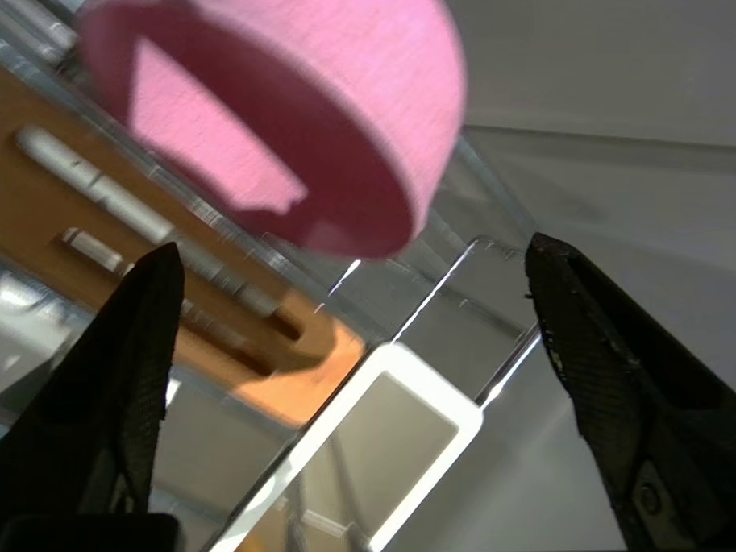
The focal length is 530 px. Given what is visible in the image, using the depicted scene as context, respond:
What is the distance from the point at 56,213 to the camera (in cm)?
13.4

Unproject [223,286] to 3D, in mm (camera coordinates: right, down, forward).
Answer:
(-46, 3, 163)

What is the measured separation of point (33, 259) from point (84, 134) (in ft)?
0.123

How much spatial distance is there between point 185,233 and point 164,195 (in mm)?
13

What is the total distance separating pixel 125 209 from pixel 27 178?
25 mm

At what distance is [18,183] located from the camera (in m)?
0.128

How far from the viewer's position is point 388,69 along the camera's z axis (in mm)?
114

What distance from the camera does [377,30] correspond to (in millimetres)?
110

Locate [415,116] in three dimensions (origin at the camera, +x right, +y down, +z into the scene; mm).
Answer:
(10, -37, 122)

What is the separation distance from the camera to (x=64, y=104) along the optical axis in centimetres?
12.5

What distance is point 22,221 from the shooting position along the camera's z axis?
13.1 centimetres

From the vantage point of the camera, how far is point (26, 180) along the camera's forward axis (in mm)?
128

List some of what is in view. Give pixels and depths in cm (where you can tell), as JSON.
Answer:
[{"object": "wooden strip", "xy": [5, 188], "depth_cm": 12.7}, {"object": "pink bowl", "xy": [288, 109]}]

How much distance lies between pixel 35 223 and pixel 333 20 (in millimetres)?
94

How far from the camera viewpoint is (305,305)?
6.87 inches
